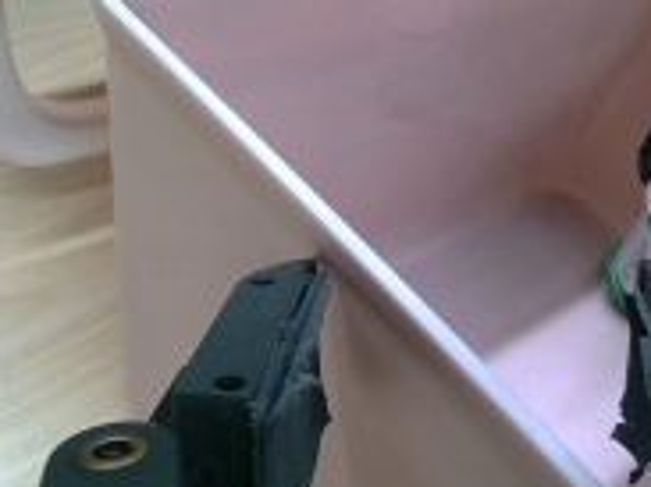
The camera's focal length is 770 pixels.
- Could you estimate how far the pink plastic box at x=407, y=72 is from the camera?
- Roughly 8.8 inches.
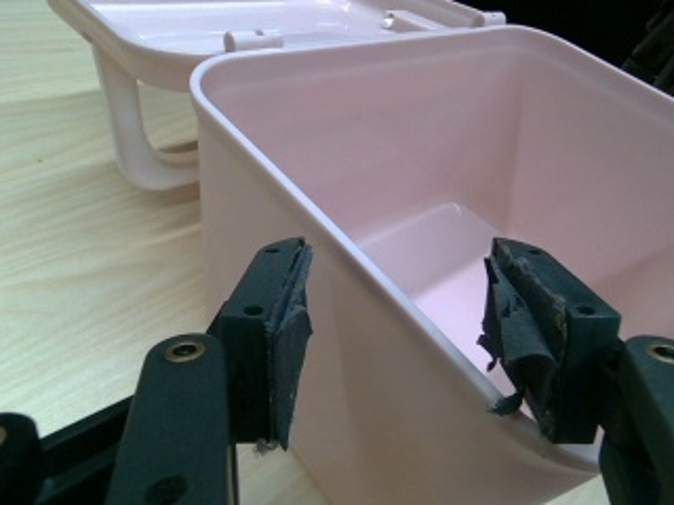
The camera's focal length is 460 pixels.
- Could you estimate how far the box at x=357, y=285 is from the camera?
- Roughly 3.8 inches.
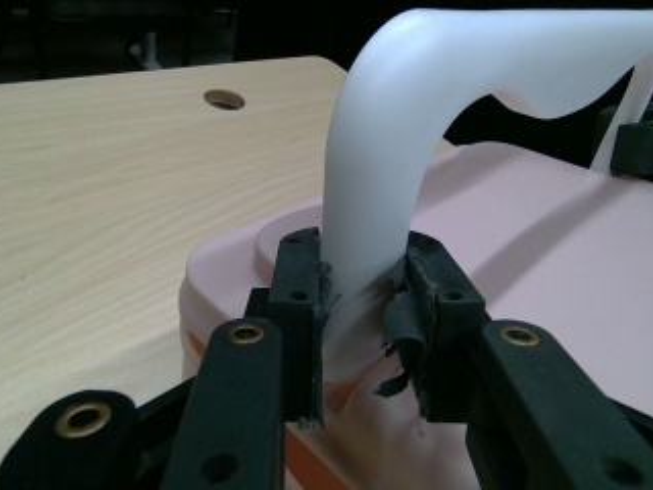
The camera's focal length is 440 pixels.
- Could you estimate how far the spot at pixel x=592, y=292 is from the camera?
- Roughly 6.0 inches.
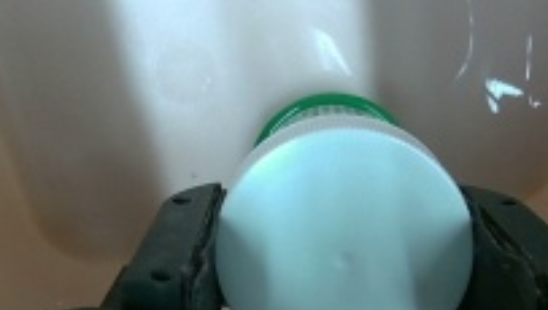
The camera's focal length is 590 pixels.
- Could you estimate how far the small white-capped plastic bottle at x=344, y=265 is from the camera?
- Roughly 3.1 inches.
